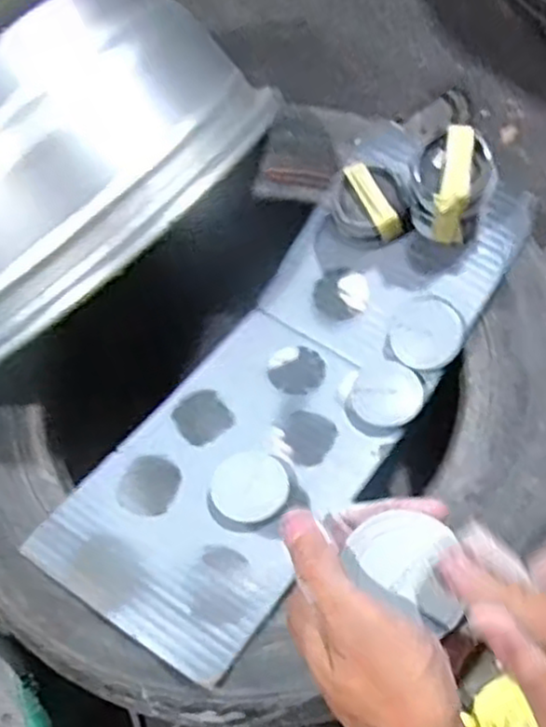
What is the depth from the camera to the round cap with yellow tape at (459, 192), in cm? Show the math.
Opposite edges: (454, 124), (454, 245)
True size across the view ≈ 9.6 cm
Size in pixels = 245 − 124 = 121 px
Focal length ≈ 750 px
Depth = focal length × true size / size in pixels = 750 × 9.6 / 121 = 59.5 cm
